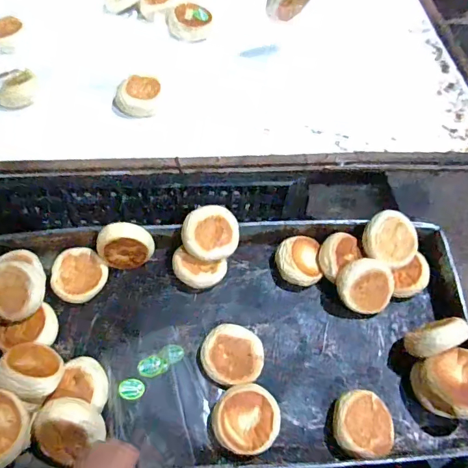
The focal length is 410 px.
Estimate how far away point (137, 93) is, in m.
0.76
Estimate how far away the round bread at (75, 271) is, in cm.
73.8
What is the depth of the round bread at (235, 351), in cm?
65.7
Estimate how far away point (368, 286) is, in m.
0.69
